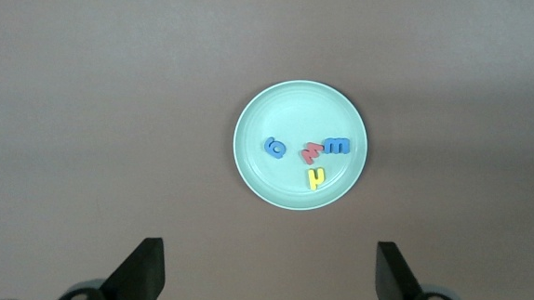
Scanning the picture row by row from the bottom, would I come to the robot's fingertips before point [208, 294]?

No.

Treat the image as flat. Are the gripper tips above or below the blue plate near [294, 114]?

Below.

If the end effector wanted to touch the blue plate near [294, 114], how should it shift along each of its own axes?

0.4 inches right, then 1.6 inches up, then 15.5 inches forward.

